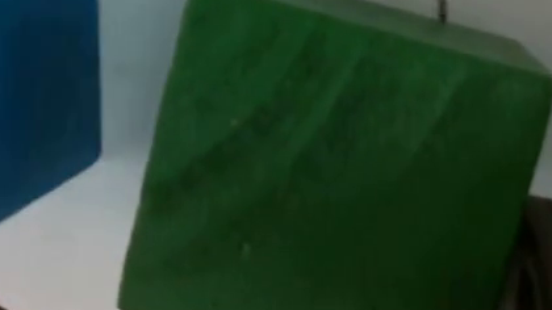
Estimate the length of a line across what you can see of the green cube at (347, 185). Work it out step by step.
True size: about 5.0 cm
Edges: (156, 136), (517, 229)
Size in pixels = sqrt((517 - 156)^2 + (229 - 136)^2) = 373 px
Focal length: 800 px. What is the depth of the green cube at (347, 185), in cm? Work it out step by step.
Depth = focal length * true size / size in pixels = 800 * 5.0 / 373 = 10.7 cm
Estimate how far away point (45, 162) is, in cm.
14.2
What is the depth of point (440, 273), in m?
0.106
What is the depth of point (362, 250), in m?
0.108
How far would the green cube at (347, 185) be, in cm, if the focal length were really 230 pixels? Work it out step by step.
Depth = focal length * true size / size in pixels = 230 * 5.0 / 373 = 3.1 cm
